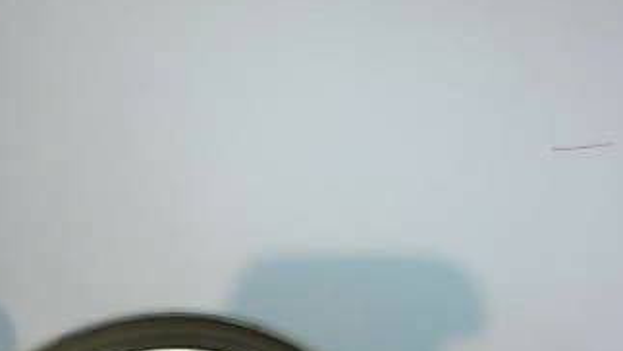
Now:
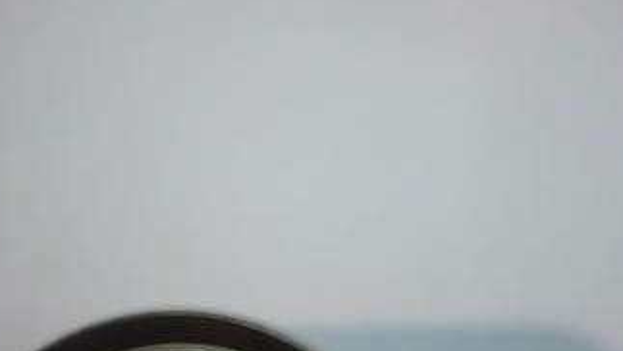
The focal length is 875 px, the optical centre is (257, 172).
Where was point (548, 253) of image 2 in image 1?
out of view
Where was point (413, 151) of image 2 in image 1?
out of view
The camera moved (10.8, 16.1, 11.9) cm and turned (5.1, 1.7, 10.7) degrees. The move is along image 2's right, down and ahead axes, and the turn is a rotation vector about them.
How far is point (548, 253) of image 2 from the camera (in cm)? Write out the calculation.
Same point in image 1: out of view, so can't triangulate
Estimated depth ≈ 13.3 cm
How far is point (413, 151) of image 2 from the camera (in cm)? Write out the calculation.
Same point in image 1: out of view, so can't triangulate
Estimated depth ≈ 14.4 cm
